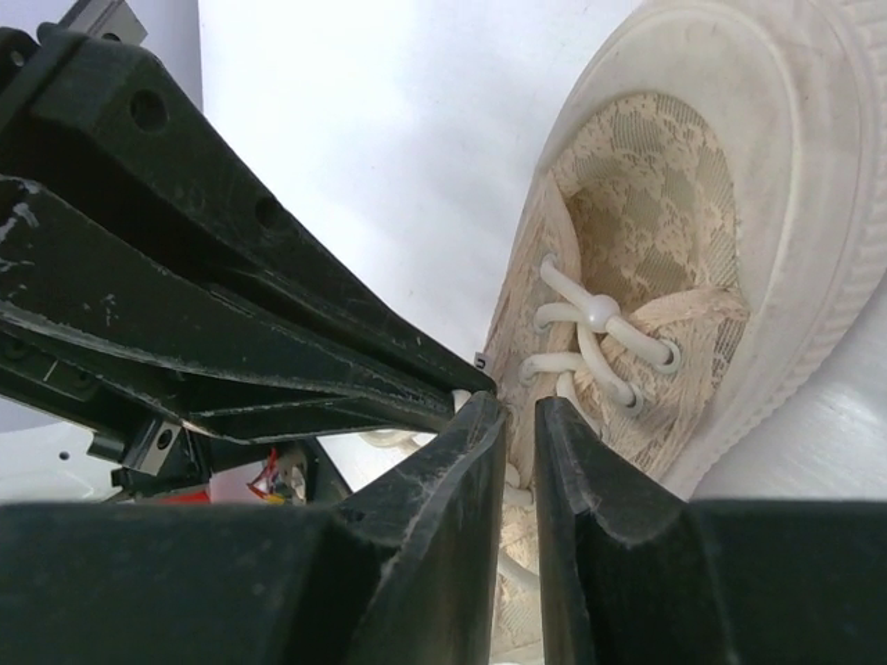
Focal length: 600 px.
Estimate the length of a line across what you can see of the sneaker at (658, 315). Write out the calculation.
Actual span ≈ 9.1 cm
Edge pixels: (512, 254), (806, 378)
Span in the image = √((806 − 512)² + (378 − 254)²) = 319 px
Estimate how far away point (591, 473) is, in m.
0.092
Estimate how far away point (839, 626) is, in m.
0.030
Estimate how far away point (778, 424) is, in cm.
17.9
